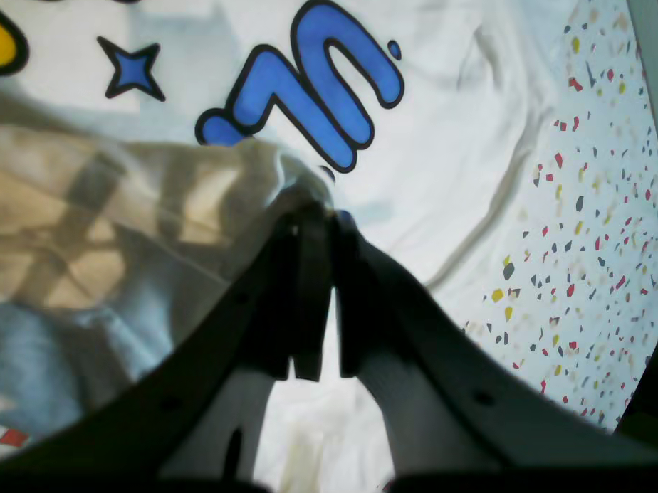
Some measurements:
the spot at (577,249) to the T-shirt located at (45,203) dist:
0.404 metres
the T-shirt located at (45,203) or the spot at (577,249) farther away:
the spot at (577,249)
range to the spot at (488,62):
0.249 metres
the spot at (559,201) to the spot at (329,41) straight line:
0.248 metres
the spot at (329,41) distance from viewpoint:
0.189 metres
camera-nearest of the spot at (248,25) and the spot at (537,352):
the spot at (248,25)
